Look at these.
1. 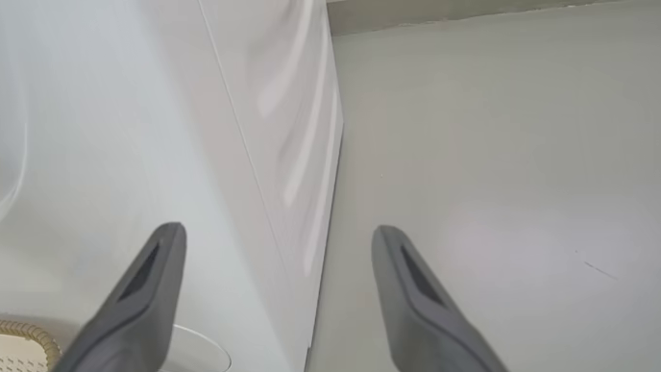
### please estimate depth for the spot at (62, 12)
about 7.3 inches

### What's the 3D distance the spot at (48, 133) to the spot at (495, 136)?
about 22.2 inches

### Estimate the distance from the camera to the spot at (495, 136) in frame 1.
about 26.1 inches

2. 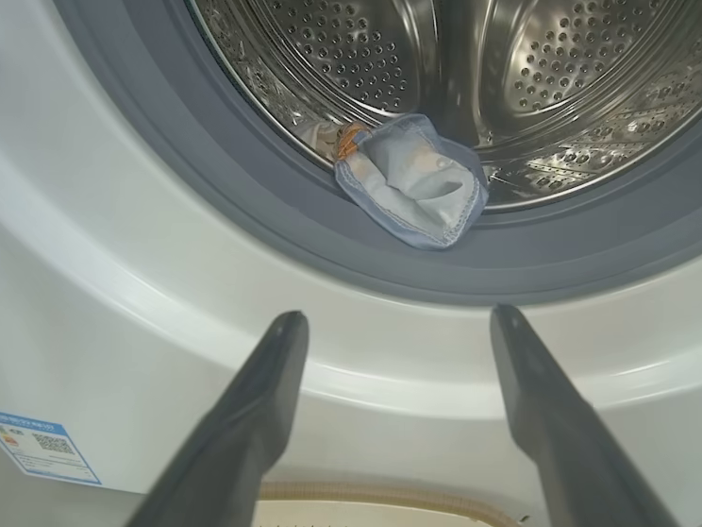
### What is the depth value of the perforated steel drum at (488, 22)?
about 16.5 inches

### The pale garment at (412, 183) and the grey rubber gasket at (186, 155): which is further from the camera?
the pale garment

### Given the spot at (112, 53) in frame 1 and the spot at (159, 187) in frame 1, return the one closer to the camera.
the spot at (112, 53) in frame 1

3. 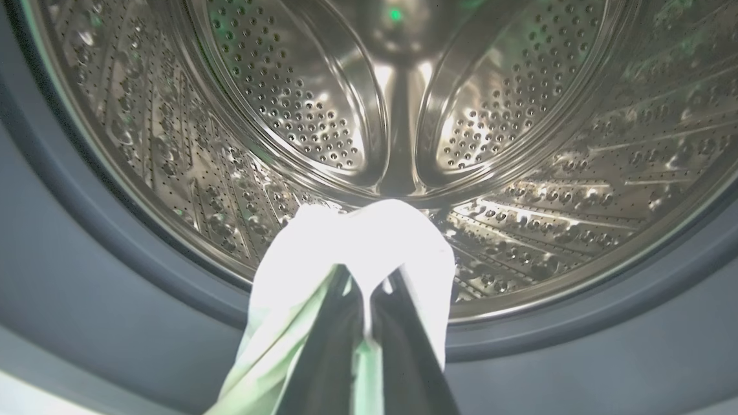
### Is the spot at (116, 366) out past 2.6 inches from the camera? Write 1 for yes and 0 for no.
1

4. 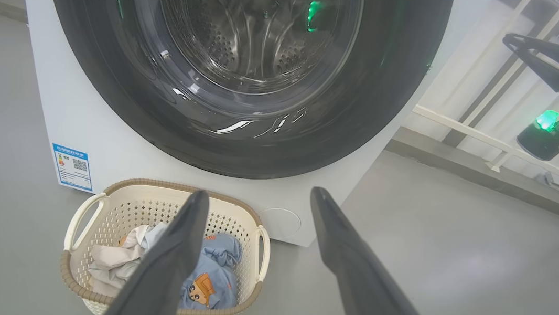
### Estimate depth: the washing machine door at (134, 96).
about 14.2 inches

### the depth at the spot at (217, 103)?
about 16.5 inches

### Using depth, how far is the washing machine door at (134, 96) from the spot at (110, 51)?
about 2.6 inches

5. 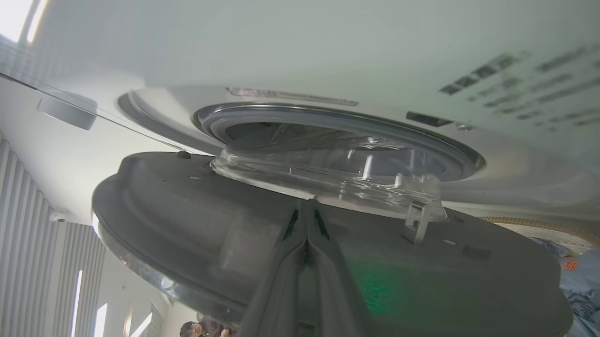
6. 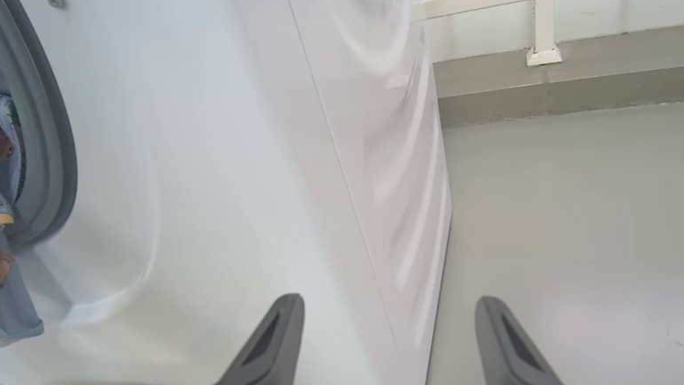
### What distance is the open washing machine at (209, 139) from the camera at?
about 8.7 inches

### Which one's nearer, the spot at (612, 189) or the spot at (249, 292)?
the spot at (249, 292)

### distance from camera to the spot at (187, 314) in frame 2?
about 10.3 inches

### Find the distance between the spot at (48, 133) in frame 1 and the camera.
about 9.3 inches

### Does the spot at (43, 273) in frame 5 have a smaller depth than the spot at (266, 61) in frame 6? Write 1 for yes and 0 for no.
0

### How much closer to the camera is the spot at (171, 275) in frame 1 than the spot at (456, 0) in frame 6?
32.4 inches

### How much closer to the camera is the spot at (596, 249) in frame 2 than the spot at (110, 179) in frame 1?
1.7 inches

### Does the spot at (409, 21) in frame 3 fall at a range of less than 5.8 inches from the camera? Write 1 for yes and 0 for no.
0

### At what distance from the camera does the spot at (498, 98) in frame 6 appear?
about 35.8 inches

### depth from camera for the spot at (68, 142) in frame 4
about 17.3 inches

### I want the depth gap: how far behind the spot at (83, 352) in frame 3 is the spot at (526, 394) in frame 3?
about 1.4 inches

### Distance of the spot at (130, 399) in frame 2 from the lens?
about 12.2 inches

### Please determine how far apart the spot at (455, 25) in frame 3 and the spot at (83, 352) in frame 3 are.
about 13.3 inches

